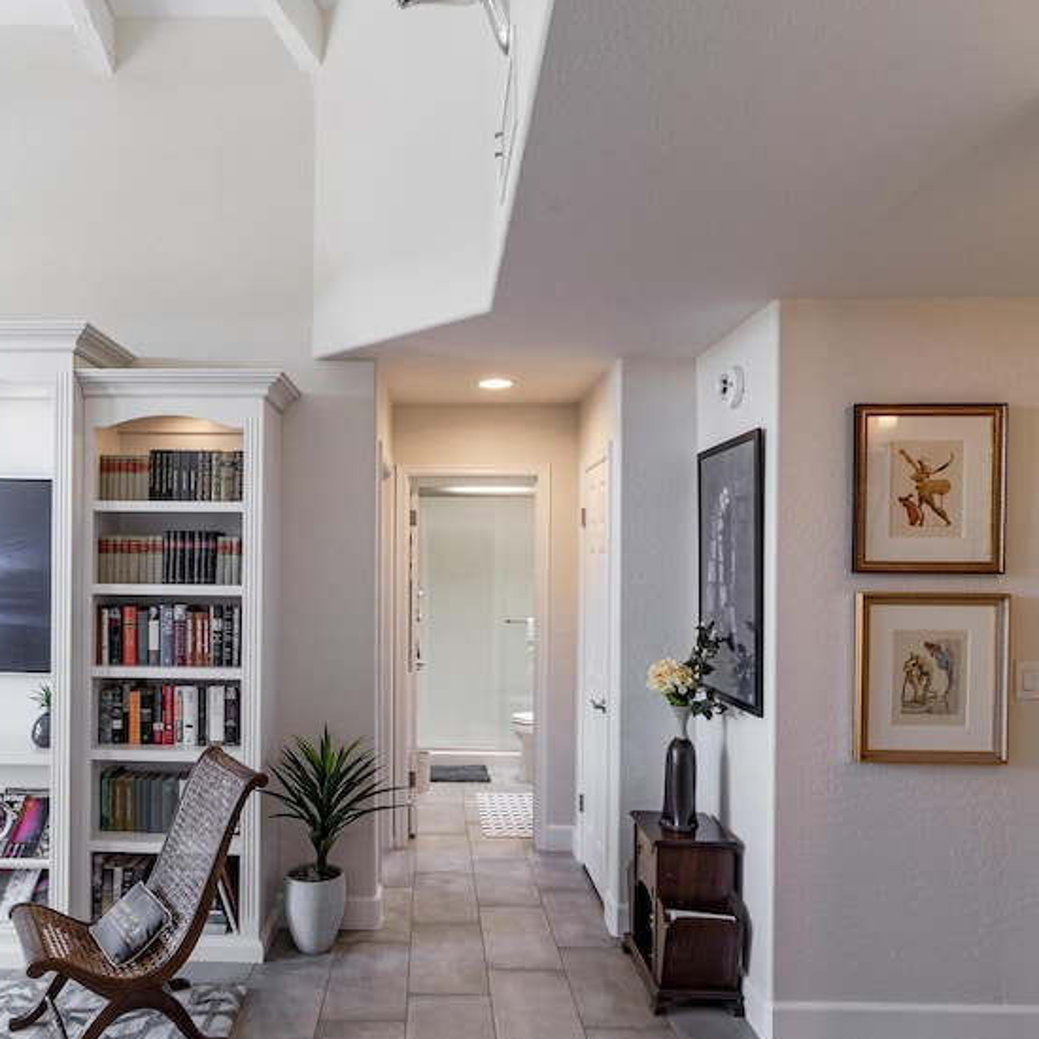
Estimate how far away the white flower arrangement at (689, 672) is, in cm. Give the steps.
Edge pixels: (701, 622), (701, 717)
True size ≈ 34.7 cm
Apparent size = 717 − 622 = 95 px
Focal length ≈ 960 px
Distance = focal length × true size ÷ apparent size = 960 × 34.7 ÷ 95 = 350.7 cm
